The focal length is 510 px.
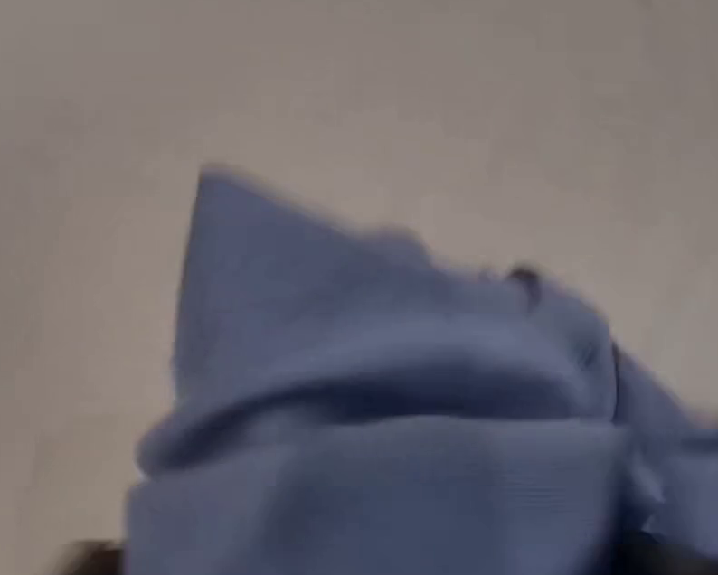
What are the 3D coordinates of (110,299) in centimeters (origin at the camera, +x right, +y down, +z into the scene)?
(-10.2, 0.4, 19.8)

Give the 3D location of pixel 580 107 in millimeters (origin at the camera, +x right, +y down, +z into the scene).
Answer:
(102, -87, 218)

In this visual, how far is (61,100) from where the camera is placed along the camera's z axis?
0.236m

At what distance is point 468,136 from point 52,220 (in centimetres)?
18.9

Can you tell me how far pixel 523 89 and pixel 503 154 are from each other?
0.043 metres

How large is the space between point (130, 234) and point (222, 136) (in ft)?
0.188

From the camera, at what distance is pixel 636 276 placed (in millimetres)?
187

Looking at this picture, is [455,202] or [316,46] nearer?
[455,202]

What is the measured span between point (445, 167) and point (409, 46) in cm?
7.6

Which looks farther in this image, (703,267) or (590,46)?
(590,46)

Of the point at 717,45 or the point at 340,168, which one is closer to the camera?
the point at 340,168

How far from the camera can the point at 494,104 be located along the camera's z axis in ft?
0.714

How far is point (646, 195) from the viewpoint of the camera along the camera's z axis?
0.199 meters

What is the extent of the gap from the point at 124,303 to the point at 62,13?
0.697ft

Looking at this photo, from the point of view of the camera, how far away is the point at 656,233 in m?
0.195

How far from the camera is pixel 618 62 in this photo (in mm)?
232

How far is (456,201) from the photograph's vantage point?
0.197m

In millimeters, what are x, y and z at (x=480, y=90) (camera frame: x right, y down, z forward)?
(54, -91, 221)

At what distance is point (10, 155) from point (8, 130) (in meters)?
0.020

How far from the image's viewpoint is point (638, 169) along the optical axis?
0.669ft

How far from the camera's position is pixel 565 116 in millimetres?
216
